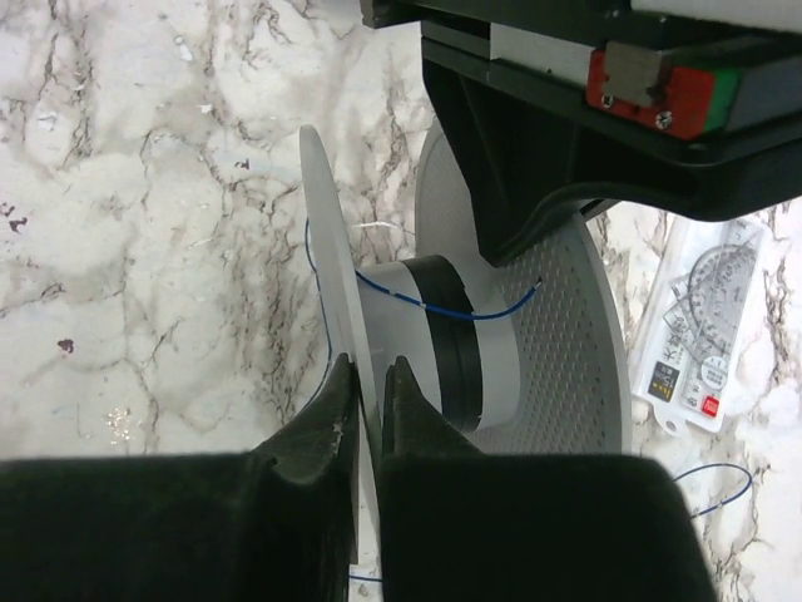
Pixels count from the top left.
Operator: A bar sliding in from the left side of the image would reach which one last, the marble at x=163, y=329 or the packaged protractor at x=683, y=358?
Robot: The packaged protractor.
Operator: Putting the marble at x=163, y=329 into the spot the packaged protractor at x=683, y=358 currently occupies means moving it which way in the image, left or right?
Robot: Right.
